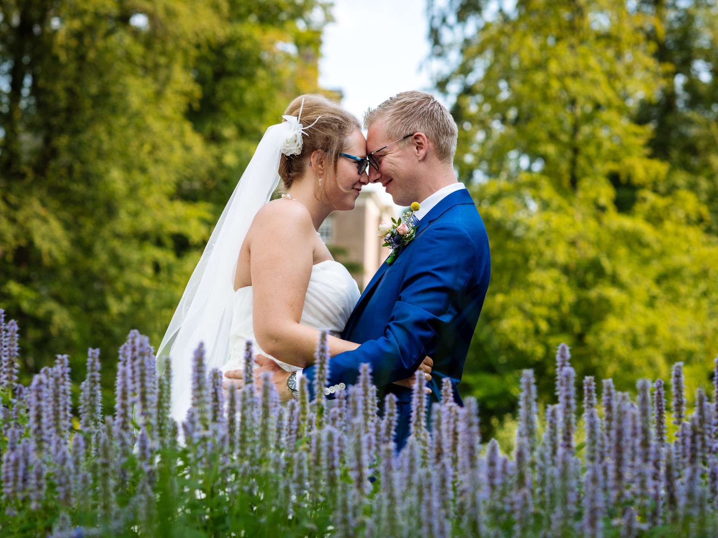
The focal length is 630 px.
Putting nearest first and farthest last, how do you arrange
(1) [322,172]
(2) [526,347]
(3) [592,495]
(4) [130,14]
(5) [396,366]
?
(3) [592,495] → (5) [396,366] → (1) [322,172] → (2) [526,347] → (4) [130,14]

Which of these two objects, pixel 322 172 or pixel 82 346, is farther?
pixel 82 346

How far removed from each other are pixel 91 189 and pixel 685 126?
21021mm

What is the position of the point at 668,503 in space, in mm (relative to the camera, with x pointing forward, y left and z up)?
(1931, -941, -713)

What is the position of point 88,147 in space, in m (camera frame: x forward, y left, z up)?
(15.18, 6.52, 2.92)

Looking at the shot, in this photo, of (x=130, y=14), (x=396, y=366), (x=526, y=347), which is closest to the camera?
(x=396, y=366)

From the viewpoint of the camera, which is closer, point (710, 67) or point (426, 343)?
point (426, 343)

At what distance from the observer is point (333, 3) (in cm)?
2626

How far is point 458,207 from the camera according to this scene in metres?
3.77

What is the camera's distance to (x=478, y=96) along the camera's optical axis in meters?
14.7

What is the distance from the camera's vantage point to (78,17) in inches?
569

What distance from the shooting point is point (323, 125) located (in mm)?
4151

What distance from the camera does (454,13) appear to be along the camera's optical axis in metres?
16.6

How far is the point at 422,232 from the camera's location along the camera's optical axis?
370 cm

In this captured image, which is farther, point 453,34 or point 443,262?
point 453,34

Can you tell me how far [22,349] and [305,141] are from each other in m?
12.3

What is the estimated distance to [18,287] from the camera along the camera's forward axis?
13.9m

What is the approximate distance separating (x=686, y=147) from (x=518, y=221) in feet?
49.5

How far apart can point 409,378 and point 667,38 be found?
26083 millimetres

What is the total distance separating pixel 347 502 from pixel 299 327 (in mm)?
1804

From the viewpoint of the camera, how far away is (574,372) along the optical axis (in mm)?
2019

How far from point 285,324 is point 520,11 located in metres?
13.8

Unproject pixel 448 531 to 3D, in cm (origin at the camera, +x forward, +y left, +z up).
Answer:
(167, -24, -69)
